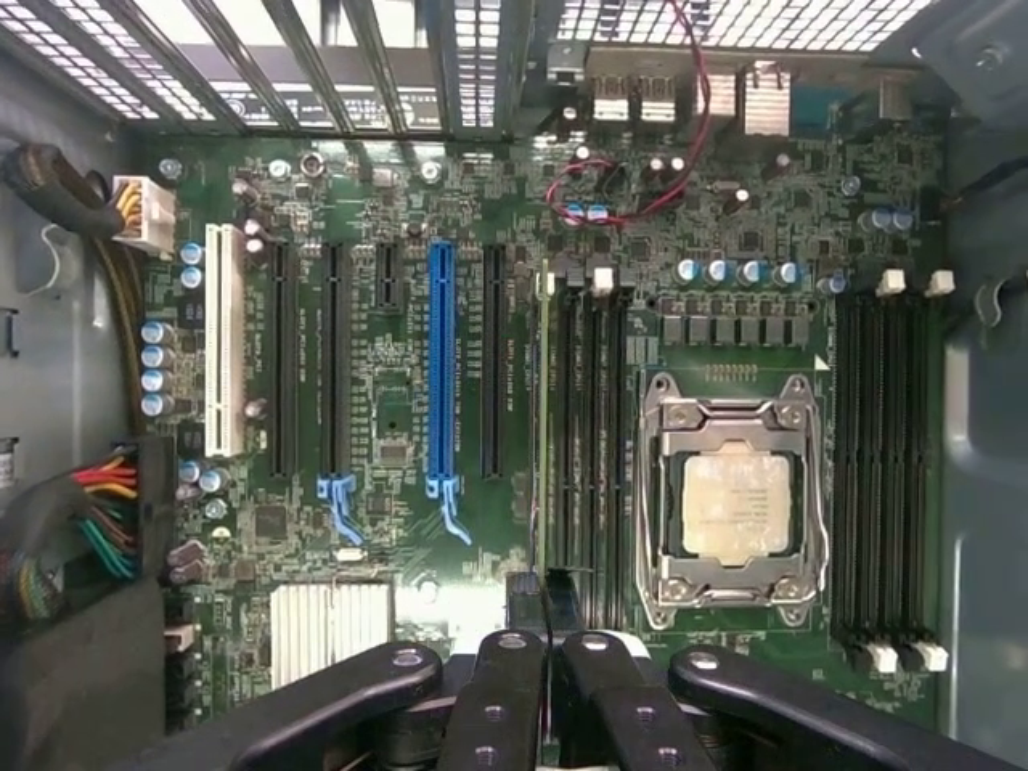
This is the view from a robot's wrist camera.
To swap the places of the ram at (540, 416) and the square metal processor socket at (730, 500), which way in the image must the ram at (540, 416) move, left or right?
right

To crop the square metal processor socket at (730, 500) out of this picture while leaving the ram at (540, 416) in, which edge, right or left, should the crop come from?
right

